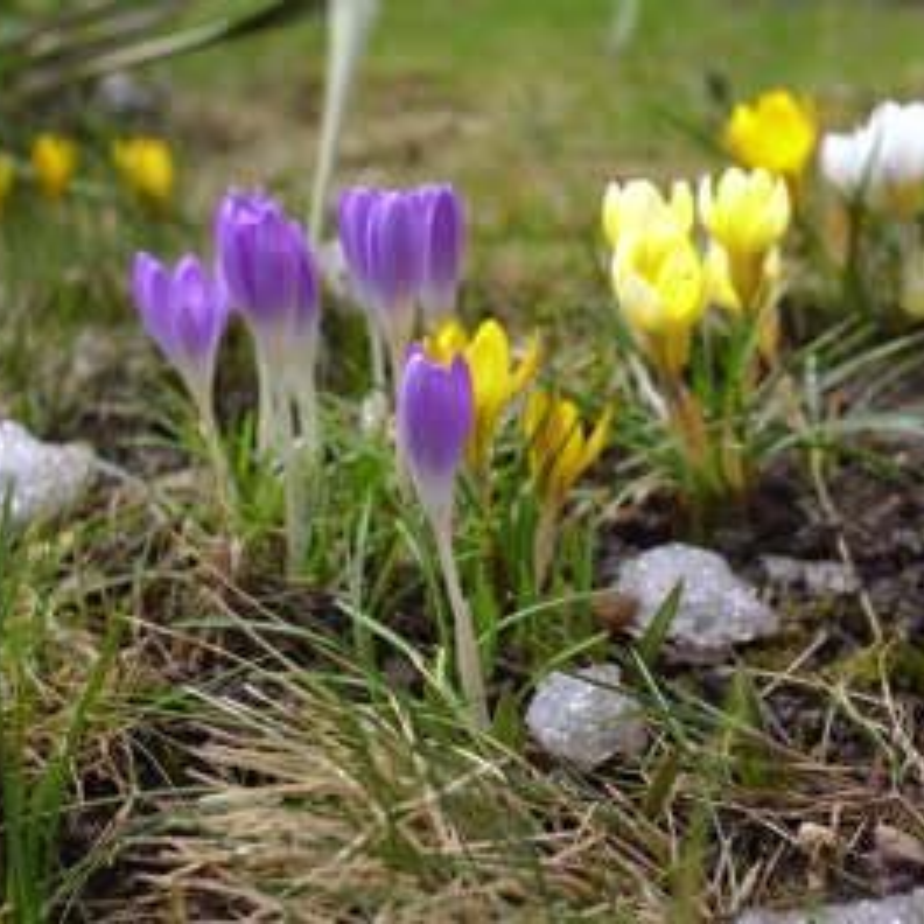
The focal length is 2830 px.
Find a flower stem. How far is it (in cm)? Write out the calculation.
Position in the image: (460, 624)
Edges: (439, 512), (481, 729)
Span in the image = √((481 - 439)² + (729 - 512)²) = 221 px
Real span ≈ 5.2 cm
Depth = focal length · real span / span in the image = 2830 · 5.2 / 221 = 66.6 cm
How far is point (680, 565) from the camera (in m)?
0.77
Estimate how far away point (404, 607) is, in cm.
76.1
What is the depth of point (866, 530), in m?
0.82
